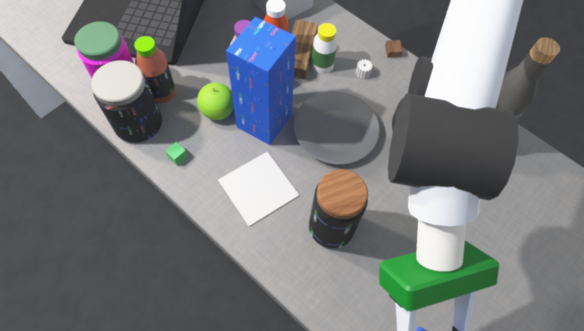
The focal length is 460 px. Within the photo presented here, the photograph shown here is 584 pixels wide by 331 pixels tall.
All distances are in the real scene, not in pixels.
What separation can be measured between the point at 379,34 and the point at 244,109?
346 millimetres

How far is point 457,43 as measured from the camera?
17.92 inches

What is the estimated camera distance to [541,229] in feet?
2.381

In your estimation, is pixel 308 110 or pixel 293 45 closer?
pixel 293 45

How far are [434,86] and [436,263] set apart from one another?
0.592 feet

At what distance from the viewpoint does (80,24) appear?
2.859 feet

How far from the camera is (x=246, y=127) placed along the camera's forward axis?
2.527 ft

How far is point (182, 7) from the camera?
2.326 ft

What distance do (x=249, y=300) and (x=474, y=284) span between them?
91.9 centimetres

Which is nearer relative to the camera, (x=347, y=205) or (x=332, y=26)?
(x=347, y=205)

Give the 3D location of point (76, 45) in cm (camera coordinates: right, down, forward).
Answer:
(-32.4, -18.1, 69.2)

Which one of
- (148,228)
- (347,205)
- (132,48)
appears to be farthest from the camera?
(148,228)

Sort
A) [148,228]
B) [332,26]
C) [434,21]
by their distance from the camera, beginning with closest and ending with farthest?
[332,26] → [148,228] → [434,21]

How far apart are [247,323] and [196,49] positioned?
779mm

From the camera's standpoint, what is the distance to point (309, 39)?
0.851m

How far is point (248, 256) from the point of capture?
69.1 cm

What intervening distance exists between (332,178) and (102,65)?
39.7 cm

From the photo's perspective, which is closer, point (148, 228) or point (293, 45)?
point (293, 45)

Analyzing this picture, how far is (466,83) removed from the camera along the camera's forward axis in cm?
43.5

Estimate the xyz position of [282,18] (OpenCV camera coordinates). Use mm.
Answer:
(-15, -242, 760)

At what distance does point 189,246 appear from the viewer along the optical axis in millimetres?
1375

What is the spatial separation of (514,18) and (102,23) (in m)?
0.579

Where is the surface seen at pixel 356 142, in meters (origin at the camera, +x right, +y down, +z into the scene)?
(0.109, -0.039, 0.782)
